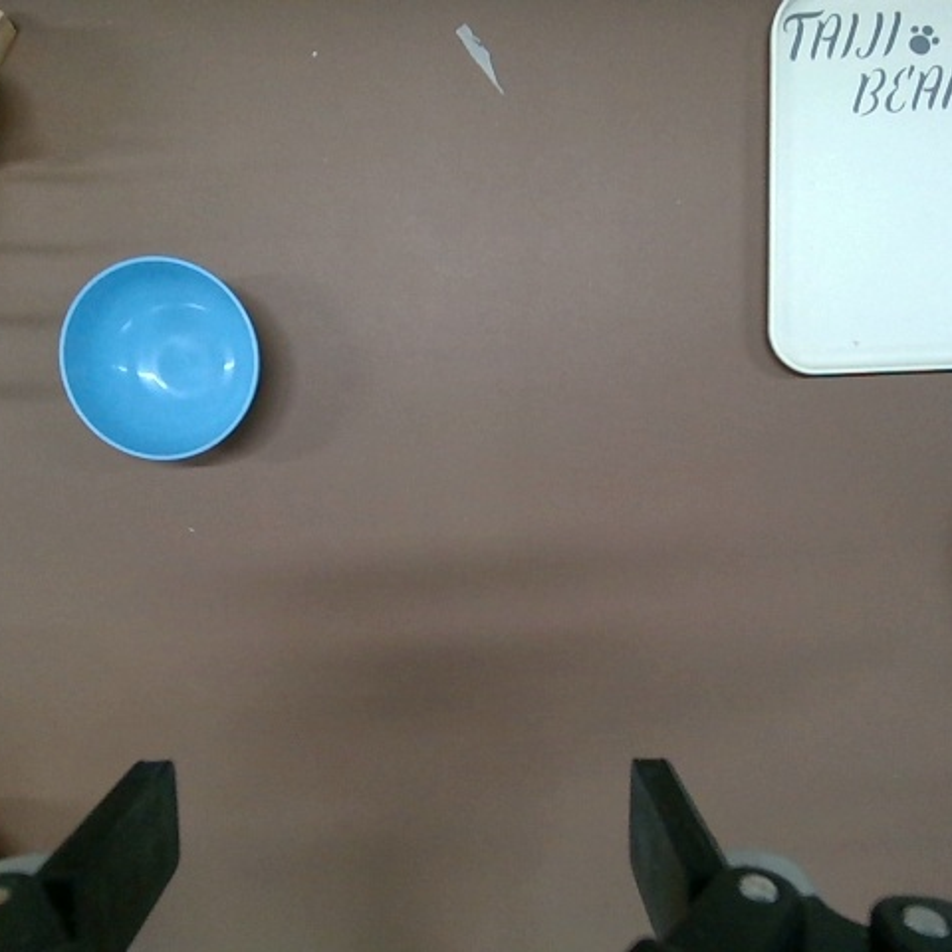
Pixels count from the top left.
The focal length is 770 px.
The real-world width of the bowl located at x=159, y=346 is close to 0.130 meters.
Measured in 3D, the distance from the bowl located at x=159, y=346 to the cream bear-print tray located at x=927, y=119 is 0.561 meters.
